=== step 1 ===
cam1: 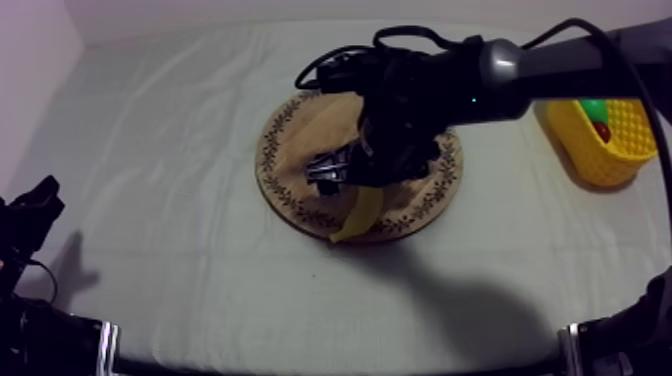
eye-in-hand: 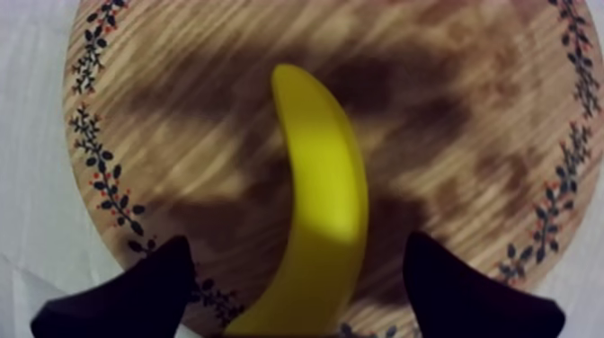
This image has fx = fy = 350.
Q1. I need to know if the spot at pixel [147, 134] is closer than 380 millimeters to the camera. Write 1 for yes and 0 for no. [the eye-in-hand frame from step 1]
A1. 1

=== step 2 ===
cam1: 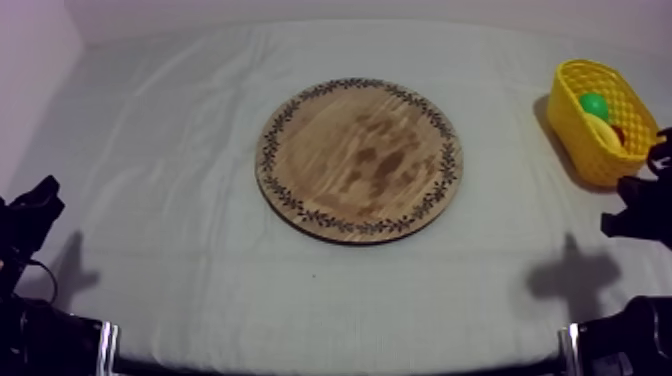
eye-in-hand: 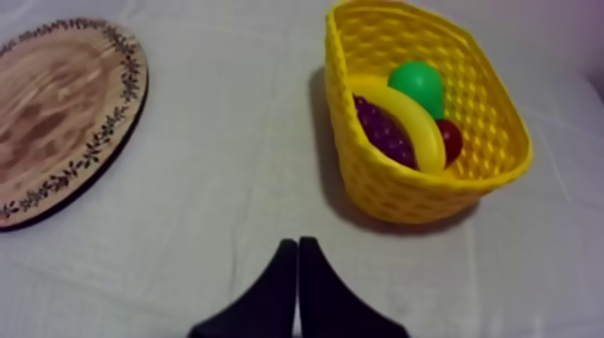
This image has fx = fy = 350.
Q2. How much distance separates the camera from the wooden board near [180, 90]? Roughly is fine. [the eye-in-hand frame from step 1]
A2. 159 millimeters.

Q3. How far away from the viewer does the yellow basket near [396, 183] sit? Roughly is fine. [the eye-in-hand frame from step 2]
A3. 234 millimeters.

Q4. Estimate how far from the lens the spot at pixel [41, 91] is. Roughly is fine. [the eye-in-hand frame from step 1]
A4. 165 millimeters.

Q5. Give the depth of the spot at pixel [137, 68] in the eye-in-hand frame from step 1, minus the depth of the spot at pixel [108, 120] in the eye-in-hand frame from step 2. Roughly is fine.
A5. -143 millimeters.

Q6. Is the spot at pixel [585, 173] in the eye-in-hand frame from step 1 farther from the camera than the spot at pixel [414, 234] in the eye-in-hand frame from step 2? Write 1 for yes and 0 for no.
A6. 0

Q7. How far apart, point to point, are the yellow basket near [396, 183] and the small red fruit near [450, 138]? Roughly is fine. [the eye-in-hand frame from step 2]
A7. 136 millimeters.

